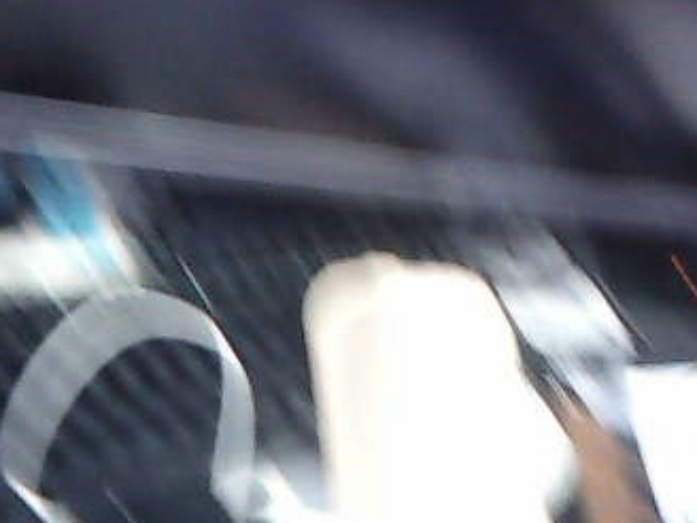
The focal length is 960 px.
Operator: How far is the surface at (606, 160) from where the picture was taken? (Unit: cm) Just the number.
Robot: 60.3
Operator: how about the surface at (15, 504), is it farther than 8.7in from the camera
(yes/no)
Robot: Yes
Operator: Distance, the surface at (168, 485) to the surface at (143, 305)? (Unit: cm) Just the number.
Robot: 10.7
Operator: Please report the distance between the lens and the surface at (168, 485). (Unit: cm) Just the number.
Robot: 43.6
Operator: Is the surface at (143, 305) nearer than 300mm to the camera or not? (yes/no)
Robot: No
